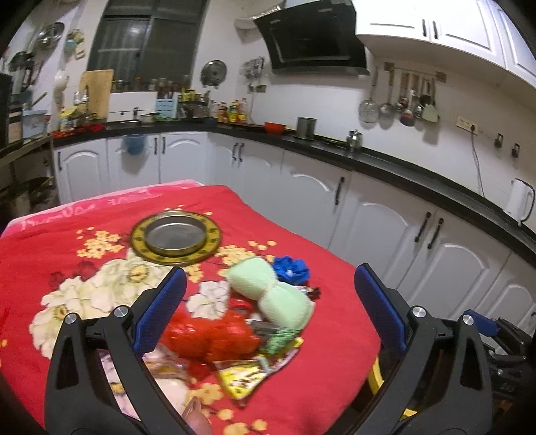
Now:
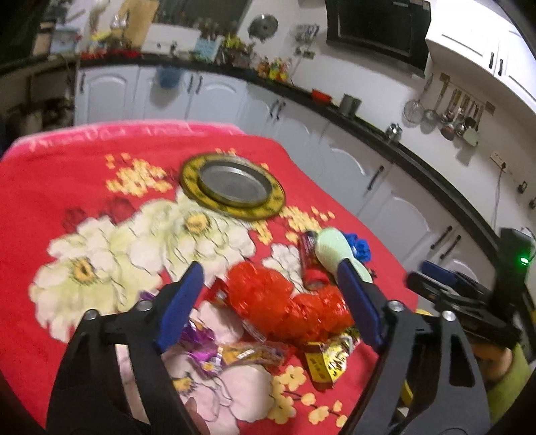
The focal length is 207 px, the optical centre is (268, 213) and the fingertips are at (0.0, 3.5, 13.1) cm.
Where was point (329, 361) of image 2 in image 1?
[234, 379]
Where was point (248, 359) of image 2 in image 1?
[162, 372]
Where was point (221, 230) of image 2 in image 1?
[157, 276]
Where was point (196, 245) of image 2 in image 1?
[136, 289]
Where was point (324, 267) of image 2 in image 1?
[243, 295]
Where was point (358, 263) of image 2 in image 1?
[285, 286]
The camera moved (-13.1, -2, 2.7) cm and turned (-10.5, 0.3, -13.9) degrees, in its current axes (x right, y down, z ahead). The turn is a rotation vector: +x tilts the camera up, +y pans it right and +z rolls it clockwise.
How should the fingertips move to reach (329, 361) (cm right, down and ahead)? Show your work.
Same point in image 1: (234, 379)
Lens distortion: too large to triangulate
Depth by eye ≈ 15.6 cm
Right of the camera ≈ 6.0 cm
Down from the camera ≈ 14.4 cm
Offset = (right, down, depth) - fingertips = (6.0, 14.4, 15.6) - (0.0, 3.5, 13.1) = (6.0, 10.9, 2.5) cm
If I closed now, would that point be between the fingertips? no
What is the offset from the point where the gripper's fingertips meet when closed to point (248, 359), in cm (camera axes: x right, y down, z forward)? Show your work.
Same point in image 1: (162, 372)
Lens distortion: too large to triangulate
Depth by eye ≈ 14.9 cm
Right of the camera ≈ -1.8 cm
Down from the camera ≈ 13.0 cm
Offset = (right, down, depth) - fingertips = (-1.8, 13.0, 14.9) - (0.0, 3.5, 13.1) = (-1.8, 9.5, 1.8) cm
If I closed now, would that point be between the fingertips? no
